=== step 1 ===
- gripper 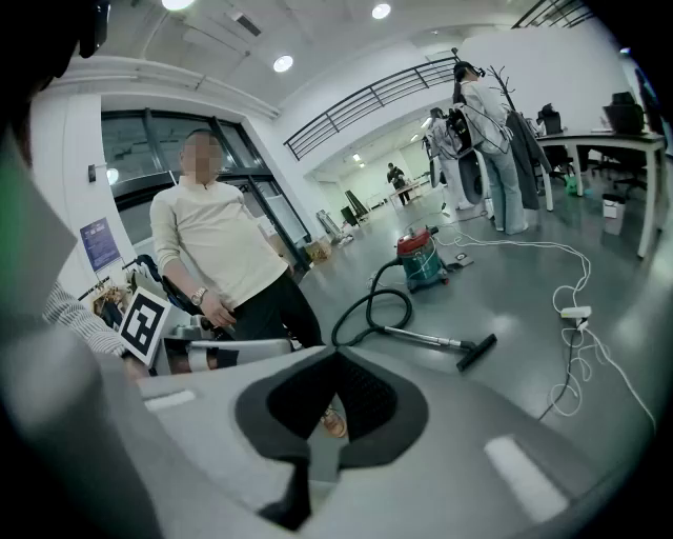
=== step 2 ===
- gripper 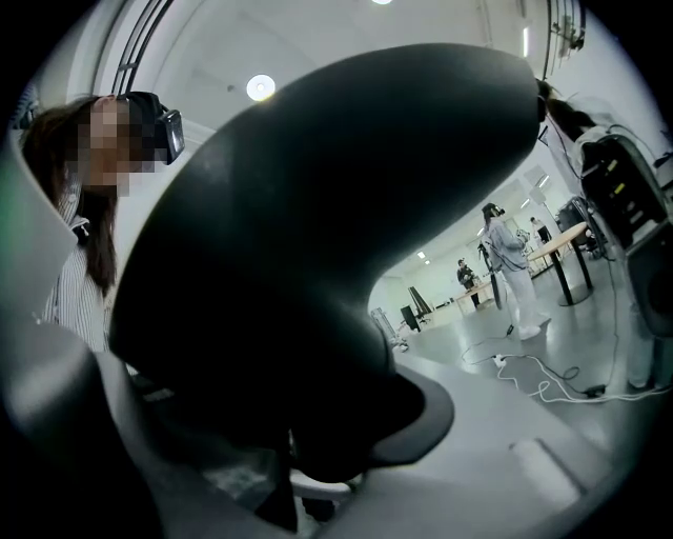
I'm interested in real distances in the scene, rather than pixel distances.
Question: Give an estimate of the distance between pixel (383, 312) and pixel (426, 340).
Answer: approx. 141.8 centimetres

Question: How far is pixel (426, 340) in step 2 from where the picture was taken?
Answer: approx. 315.3 centimetres

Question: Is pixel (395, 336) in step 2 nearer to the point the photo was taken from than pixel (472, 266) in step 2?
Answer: yes

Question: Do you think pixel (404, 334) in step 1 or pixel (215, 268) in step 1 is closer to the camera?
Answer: pixel (215, 268) in step 1

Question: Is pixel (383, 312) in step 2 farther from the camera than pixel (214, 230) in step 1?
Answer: yes

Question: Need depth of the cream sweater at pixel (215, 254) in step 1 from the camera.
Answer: approx. 52.3 centimetres

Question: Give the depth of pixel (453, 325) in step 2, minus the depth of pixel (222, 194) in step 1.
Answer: 271.4 centimetres

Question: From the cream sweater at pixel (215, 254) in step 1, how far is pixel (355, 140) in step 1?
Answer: approx. 495.0 centimetres

